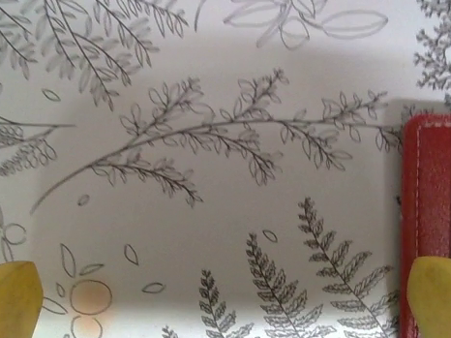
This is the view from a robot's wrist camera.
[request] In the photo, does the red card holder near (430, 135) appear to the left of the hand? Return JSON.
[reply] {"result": false}
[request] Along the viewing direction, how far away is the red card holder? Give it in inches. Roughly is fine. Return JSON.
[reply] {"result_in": 4}
